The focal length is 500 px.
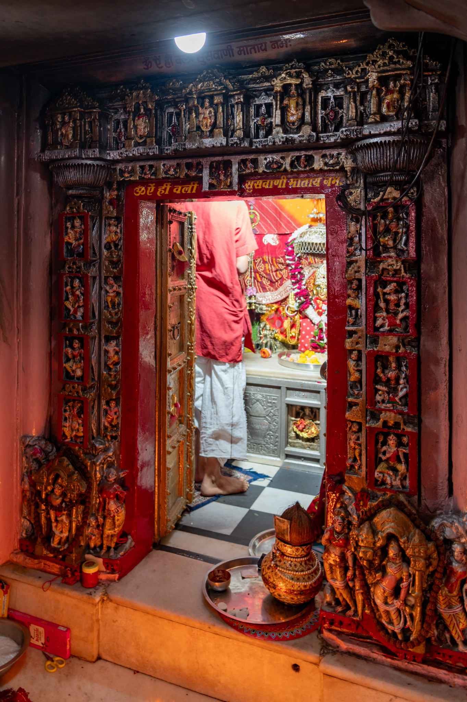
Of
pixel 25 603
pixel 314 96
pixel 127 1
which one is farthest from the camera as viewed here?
pixel 25 603

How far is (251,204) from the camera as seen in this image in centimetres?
706

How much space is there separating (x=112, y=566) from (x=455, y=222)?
10.0 ft

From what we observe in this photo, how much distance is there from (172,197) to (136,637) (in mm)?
2907

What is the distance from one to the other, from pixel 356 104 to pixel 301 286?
14.2ft

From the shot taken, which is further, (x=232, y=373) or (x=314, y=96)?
(x=232, y=373)

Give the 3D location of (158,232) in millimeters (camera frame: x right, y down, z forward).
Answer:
(-565, -885, 3779)

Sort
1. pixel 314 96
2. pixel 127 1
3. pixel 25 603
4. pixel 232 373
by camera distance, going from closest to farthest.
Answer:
pixel 127 1 → pixel 314 96 → pixel 25 603 → pixel 232 373

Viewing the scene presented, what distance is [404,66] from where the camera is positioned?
2.62 meters

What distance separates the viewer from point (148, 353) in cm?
370

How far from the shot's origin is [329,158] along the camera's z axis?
2900 mm

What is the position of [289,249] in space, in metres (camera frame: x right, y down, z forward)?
(0.78, -1.42, 7.05)

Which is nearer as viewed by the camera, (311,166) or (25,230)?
(311,166)

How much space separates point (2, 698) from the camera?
9.68 feet

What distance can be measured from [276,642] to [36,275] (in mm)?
2848

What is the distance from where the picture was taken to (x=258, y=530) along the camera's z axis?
4.41m

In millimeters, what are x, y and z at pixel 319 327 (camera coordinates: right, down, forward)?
(1194, -321, 7004)

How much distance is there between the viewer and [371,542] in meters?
2.75

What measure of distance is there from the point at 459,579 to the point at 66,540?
2.53 m

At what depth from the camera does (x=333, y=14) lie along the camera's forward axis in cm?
265

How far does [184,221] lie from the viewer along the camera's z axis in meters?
4.46

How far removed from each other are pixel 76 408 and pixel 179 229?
71.3 inches

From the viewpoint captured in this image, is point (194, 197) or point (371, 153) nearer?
point (371, 153)
